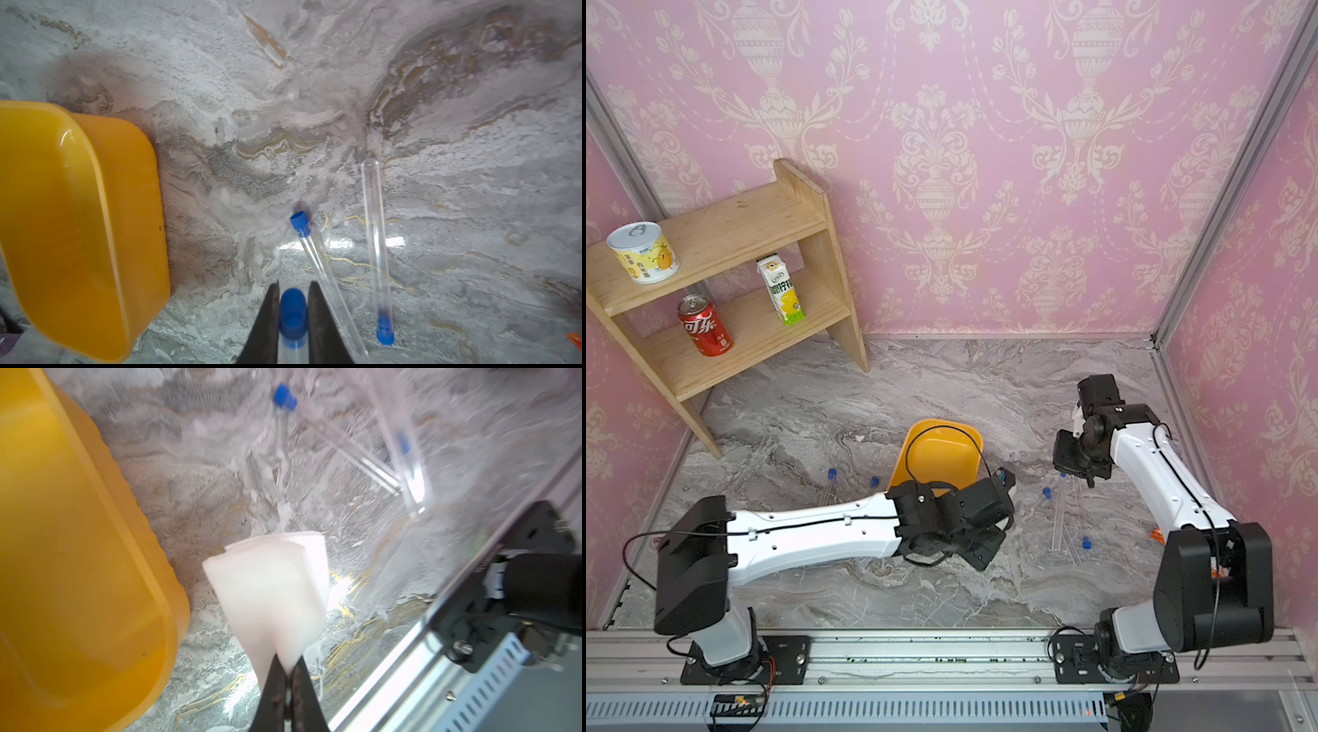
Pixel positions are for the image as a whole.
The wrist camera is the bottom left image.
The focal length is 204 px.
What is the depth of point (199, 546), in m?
0.188
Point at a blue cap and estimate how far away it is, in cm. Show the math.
Location: (285, 398)
Opposite edges: (274, 393), (297, 402)
Apparent span = √((297 - 274)² + (402 - 393)²) = 25 px
True span ≈ 2.2 cm
Distance = focal length · true span / apparent span = 204 · 2.2 / 25 = 18.0 cm
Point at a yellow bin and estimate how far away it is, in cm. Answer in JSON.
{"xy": [79, 557], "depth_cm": 17.0}
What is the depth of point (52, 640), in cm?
16.6
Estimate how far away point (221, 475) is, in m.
0.191
